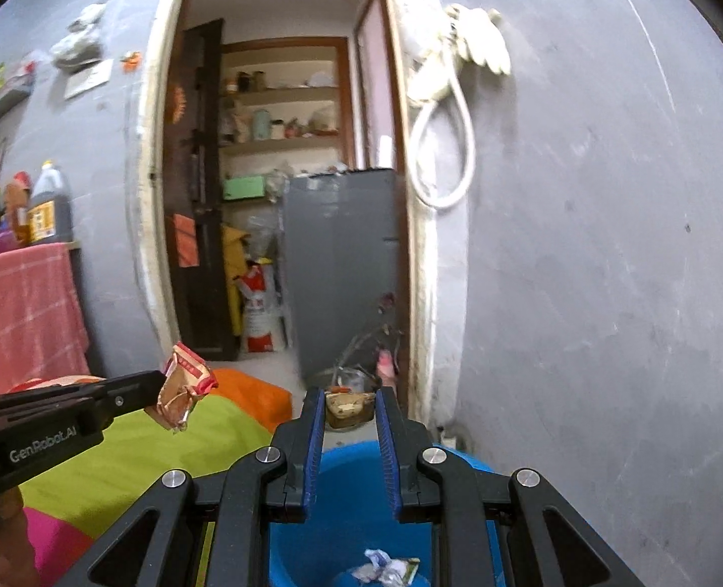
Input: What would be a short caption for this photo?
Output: Robot grippers clearing up crumpled wrappers
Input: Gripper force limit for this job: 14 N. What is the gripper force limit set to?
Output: 14 N
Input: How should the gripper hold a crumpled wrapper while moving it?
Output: Pinch it gently but firmly so it doesn't slip or tear.
Input: dist the small brown scrap at 349,408 to the blanket at 157,444? A rough figure will do.
Output: approx. 21 centimeters
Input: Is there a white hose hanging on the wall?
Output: Yes, there is.
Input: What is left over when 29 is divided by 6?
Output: The remainder is 5, since 6 times 4 is 24.
Input: how far between the wrapper at 185,386 and the bucket at 344,489
A rough figure will do.
Output: approx. 30 centimeters
